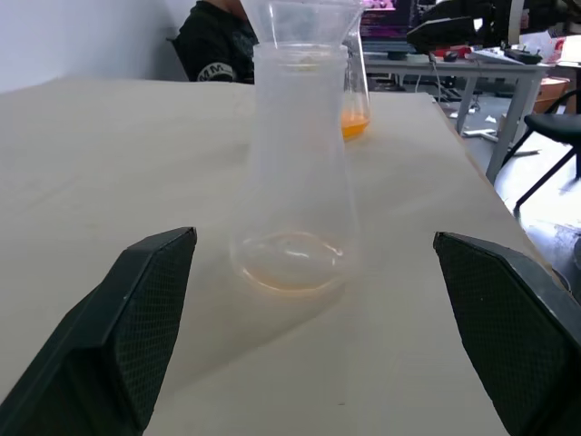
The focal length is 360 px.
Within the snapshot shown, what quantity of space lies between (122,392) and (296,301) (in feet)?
0.483

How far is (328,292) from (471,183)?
8.45 inches

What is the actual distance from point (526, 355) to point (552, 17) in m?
0.364

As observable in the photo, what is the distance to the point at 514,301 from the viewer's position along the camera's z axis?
6.7cm

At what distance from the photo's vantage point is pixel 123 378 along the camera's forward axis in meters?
0.060

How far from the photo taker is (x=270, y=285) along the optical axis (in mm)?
212

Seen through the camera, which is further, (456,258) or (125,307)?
(456,258)

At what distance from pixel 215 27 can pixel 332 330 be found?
37.76 inches

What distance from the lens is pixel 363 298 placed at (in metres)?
0.203

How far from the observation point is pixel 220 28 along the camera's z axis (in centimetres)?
94.0

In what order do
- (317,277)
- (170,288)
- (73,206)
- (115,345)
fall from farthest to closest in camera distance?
(73,206) > (317,277) > (170,288) > (115,345)

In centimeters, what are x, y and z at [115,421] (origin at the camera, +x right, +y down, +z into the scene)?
(-3.0, 3.5, 6.2)

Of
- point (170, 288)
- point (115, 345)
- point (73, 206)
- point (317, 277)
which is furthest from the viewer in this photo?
point (73, 206)

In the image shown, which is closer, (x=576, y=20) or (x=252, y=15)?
(x=252, y=15)

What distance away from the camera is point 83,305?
6.2 cm

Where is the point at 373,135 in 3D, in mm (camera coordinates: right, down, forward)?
(108, -107, 455)

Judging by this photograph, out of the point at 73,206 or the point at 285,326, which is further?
the point at 73,206

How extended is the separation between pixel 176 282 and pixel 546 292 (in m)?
0.077

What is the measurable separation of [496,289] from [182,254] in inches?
2.85

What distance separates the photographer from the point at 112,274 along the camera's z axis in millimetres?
69

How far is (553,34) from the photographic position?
0.316 metres

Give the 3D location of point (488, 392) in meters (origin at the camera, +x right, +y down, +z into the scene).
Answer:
(0.044, 0.038, 0.077)

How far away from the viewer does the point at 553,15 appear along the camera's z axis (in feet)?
0.997
